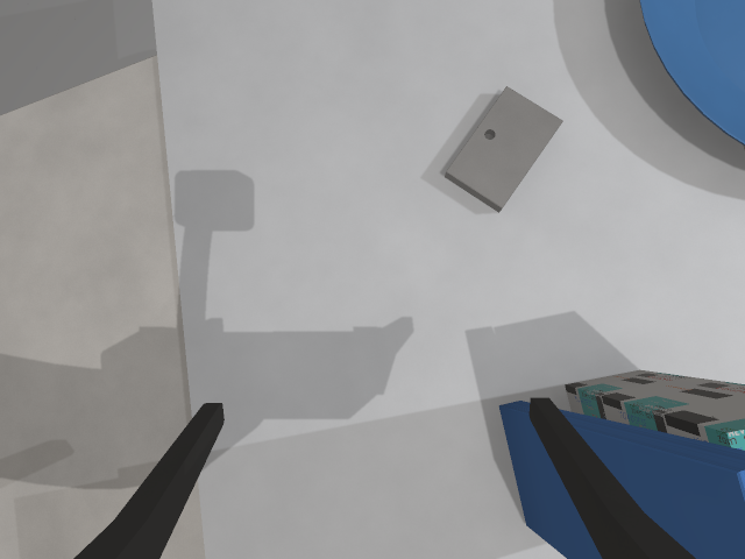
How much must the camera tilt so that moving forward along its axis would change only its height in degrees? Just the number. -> 8
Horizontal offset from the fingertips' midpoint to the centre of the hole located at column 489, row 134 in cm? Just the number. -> 16.8
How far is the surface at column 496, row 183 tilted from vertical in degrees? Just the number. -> 90
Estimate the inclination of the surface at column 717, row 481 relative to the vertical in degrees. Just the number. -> 10
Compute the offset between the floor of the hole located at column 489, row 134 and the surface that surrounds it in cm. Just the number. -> 0.7
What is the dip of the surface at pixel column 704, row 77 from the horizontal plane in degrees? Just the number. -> 23
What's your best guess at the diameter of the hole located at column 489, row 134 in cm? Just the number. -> 0.7
